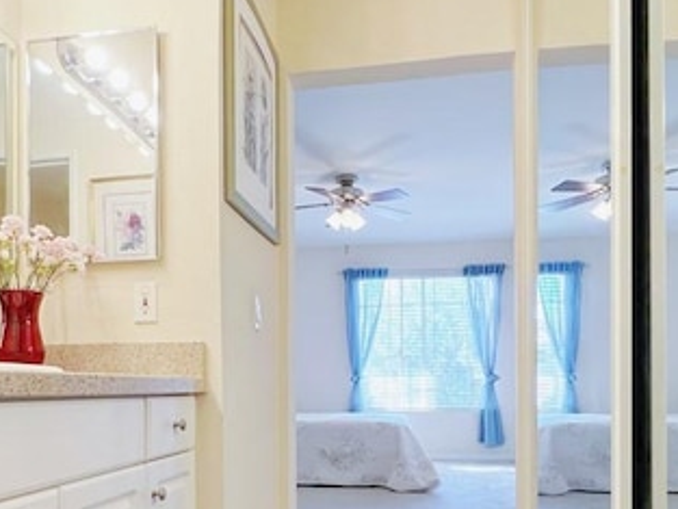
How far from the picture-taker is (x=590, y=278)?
2817 millimetres

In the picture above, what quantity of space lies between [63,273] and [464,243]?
564cm

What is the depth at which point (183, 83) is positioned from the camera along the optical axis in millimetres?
1926

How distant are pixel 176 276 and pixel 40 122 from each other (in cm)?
69

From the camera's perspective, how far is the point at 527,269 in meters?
2.43

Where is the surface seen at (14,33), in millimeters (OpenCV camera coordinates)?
(-1058, -702, 2033)

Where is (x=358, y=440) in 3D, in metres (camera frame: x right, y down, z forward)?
(0.14, 1.48, 4.63)

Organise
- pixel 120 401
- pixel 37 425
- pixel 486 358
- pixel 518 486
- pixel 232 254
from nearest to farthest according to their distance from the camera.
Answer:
pixel 37 425 < pixel 120 401 < pixel 232 254 < pixel 518 486 < pixel 486 358

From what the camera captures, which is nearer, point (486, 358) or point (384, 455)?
point (384, 455)

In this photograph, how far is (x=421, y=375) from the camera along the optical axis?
22.6ft

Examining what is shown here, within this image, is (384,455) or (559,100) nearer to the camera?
(559,100)

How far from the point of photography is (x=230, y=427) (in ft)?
6.00

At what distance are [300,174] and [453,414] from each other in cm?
347

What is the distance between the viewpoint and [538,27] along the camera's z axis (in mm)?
2372

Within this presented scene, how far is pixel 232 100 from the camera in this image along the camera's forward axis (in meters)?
1.99

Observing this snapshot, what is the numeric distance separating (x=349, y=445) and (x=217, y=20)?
11.5 ft

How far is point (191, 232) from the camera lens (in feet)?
6.08

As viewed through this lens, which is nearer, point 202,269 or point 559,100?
point 202,269

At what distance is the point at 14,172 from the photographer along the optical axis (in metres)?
1.96

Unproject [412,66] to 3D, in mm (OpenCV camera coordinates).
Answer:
(298, -761, 2624)

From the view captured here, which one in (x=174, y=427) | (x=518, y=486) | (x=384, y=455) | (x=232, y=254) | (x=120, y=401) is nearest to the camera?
(x=120, y=401)

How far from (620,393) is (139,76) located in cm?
162

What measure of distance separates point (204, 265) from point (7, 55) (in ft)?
3.08
